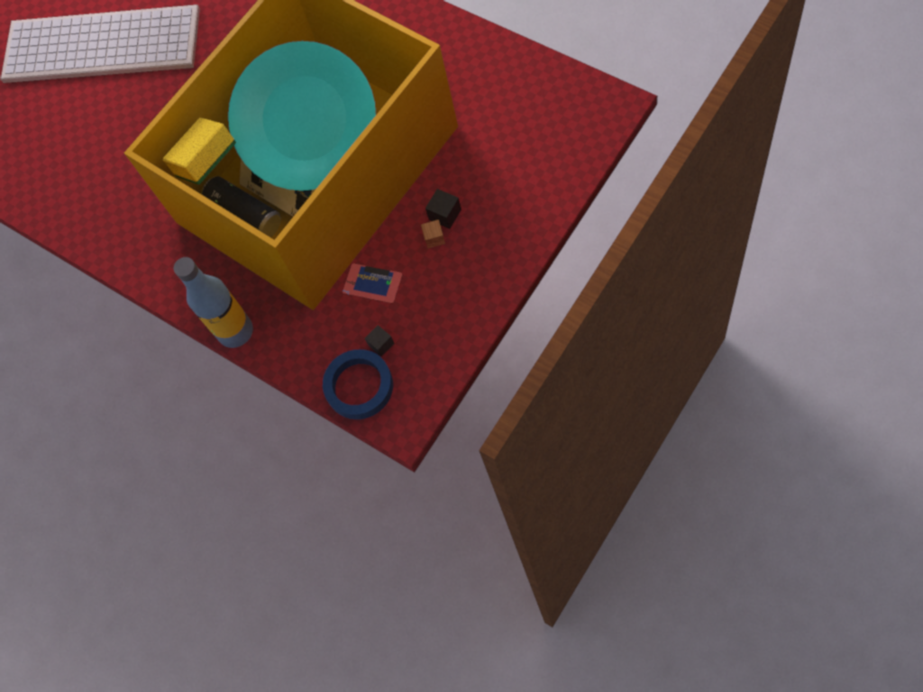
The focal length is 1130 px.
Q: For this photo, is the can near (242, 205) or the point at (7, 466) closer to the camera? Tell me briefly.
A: The can near (242, 205), I think.
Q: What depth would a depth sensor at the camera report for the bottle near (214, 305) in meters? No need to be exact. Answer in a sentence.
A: The bottle near (214, 305) sits about 1.7 m away.
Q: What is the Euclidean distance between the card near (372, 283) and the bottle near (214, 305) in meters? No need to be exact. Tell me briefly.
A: Around 0.3 m.
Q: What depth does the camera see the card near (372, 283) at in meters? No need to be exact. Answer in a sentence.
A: It's 1.8 m away.
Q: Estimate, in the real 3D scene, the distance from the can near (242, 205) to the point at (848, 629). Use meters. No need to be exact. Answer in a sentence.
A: It's about 1.5 m.
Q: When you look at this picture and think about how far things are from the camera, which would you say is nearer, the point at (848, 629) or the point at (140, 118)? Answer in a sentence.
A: The point at (140, 118) is closer to the camera.
